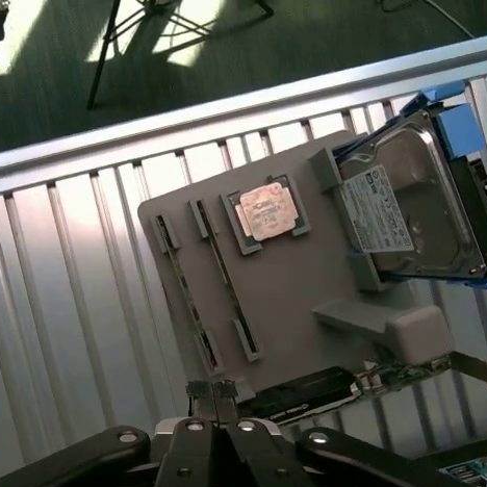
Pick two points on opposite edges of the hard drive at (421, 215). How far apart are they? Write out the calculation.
Actual size ≈ 10.1 cm
Edge pixels: (389, 128), (444, 277)
Size in the image = √((444 - 389)² + (277 - 128)²) = 159 px
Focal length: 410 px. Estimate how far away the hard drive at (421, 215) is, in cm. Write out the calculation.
Distance from the camera = focal length × actual size / size in the image = 410 × 10.1 / 159 = 26.0 cm
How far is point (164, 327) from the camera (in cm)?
36.7
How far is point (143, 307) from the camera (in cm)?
36.8
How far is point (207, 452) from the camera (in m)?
0.089
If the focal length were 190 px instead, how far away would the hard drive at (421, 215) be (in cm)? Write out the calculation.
Distance from the camera = focal length × actual size / size in the image = 190 × 10.1 / 159 = 12.1 cm
